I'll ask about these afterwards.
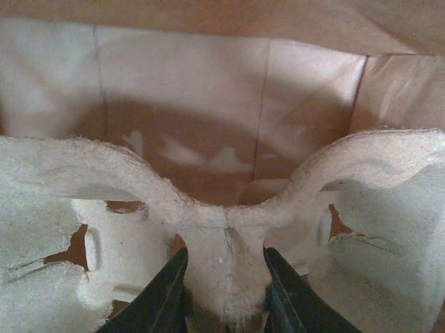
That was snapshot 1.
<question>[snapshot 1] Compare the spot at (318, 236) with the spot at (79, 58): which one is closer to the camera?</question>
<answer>The spot at (318, 236).</answer>
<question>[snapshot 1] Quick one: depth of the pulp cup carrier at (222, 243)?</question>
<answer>Somewhere near 72 mm.</answer>
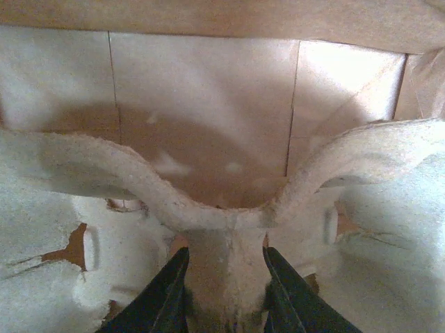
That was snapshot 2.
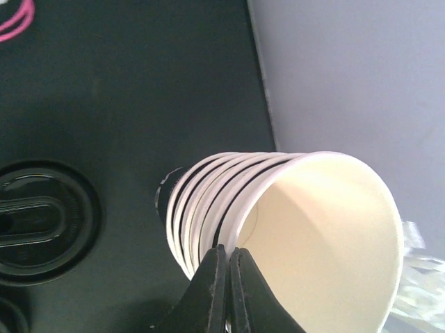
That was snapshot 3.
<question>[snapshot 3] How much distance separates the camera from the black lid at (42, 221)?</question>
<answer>184 mm or so.</answer>
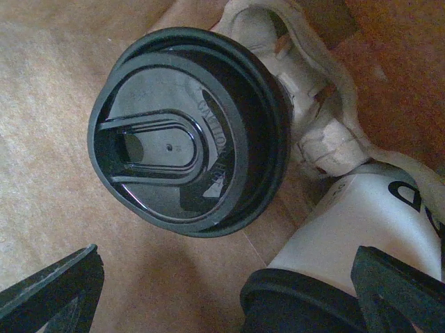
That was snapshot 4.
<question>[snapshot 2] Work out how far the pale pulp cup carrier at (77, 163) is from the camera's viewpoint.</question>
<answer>About 72 mm from the camera.</answer>
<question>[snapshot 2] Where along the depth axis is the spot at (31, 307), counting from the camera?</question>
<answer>Looks like 109 mm.</answer>
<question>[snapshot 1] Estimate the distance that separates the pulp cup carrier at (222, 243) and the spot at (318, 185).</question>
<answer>approx 30 mm</answer>
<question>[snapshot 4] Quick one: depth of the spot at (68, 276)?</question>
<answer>Maybe 76 mm.</answer>
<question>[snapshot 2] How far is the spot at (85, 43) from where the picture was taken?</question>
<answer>137 mm from the camera.</answer>
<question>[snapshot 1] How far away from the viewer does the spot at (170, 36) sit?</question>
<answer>The spot at (170, 36) sits about 147 mm away.</answer>
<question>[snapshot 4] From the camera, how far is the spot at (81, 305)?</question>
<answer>Roughly 84 mm from the viewpoint.</answer>
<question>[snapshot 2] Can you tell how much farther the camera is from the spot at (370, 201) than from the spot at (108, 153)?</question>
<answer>by 50 mm</answer>
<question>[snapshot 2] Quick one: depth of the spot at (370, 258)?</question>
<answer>About 125 mm from the camera.</answer>
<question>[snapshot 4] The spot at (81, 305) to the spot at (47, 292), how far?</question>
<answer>~20 mm</answer>
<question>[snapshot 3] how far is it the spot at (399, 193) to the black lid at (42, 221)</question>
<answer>Just about 361 mm.</answer>
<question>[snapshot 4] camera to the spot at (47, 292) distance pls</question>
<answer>Looks like 67 mm.</answer>
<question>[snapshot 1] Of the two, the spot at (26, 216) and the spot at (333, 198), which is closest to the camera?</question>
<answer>The spot at (26, 216), it seems.</answer>
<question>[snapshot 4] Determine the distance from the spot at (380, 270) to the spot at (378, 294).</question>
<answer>Somewhere around 8 mm.</answer>
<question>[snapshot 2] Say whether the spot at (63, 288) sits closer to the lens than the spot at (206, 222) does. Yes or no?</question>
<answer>No</answer>
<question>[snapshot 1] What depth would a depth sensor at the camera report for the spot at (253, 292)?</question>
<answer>70 mm.</answer>
